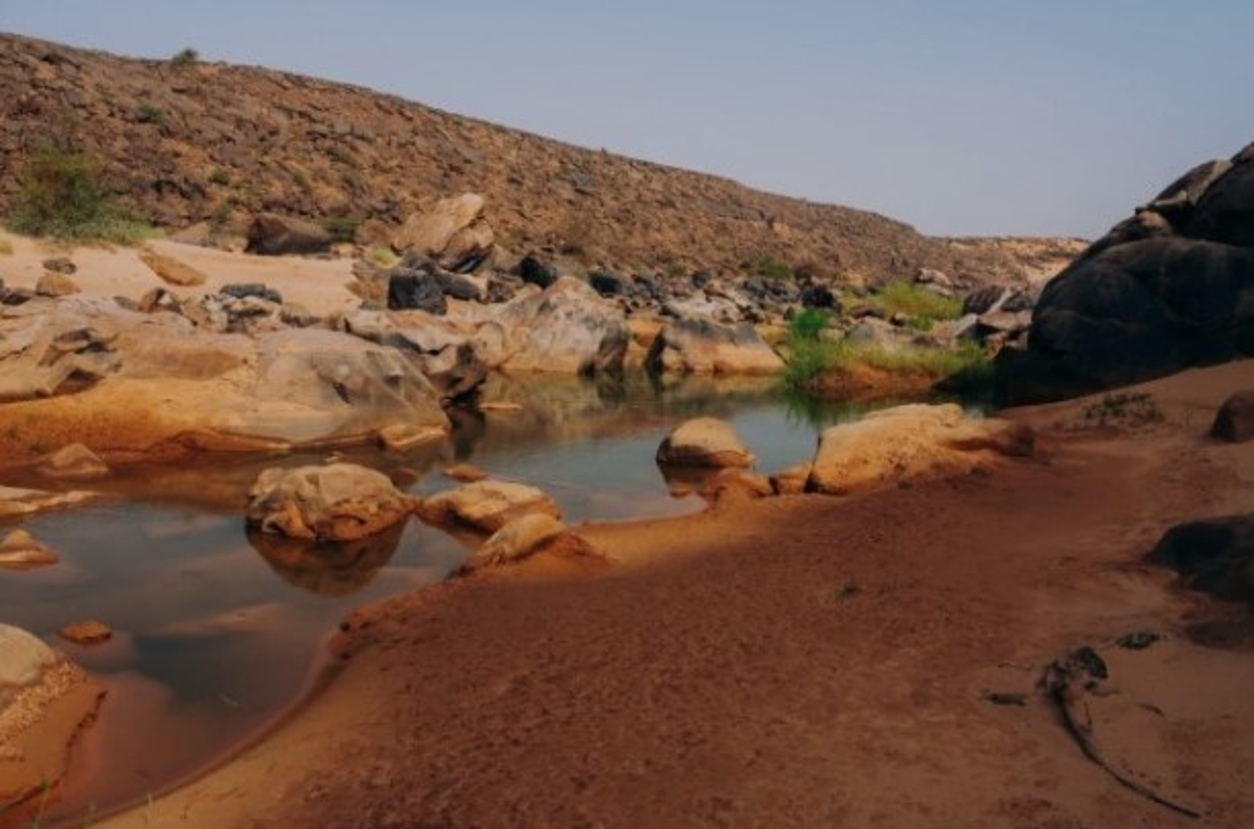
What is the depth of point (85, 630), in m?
6.465
